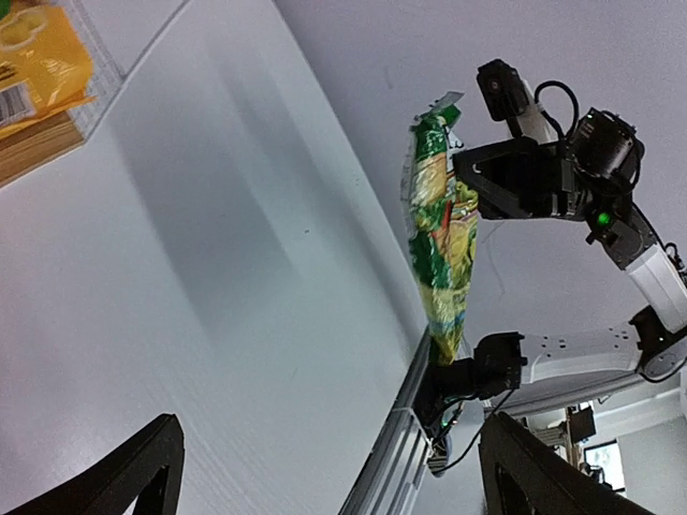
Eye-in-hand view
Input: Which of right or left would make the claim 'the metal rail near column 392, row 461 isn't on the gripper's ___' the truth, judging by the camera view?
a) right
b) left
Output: b) left
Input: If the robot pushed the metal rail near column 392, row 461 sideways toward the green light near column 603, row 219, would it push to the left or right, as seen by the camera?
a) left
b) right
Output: b) right
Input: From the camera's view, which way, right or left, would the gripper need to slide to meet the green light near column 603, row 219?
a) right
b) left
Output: a) right
